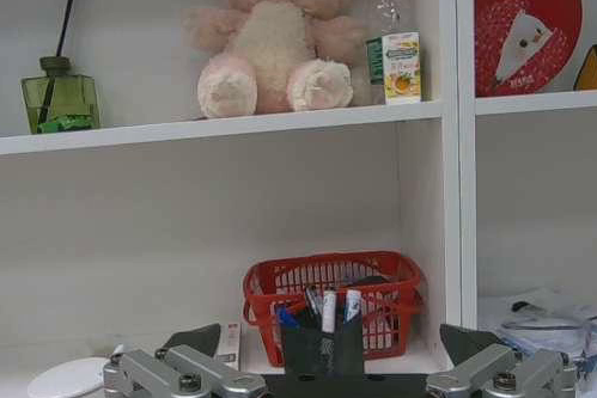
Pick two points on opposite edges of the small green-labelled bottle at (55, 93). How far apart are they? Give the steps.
Actual span ≈ 10.0 cm
Edges: (24, 97), (94, 90)
Span in pixels = √((94 - 24)² + (97 - 90)²) = 70 px
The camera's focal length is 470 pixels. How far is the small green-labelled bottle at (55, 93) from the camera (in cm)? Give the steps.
Depth = focal length × actual span / span in pixels = 470 × 10.0 / 70 = 67.1 cm
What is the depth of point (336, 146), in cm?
76.4
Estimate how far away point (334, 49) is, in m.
0.634
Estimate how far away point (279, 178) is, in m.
0.771
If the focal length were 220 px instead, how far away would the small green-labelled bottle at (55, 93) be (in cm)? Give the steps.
Depth = focal length × actual span / span in pixels = 220 × 10.0 / 70 = 31.4 cm
